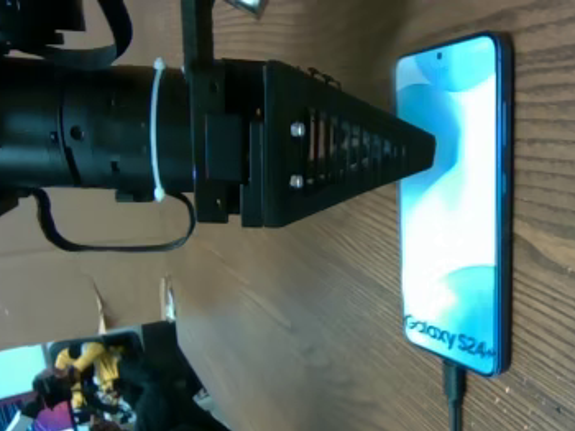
The physical length of the phone comes to roughly 155 mm.
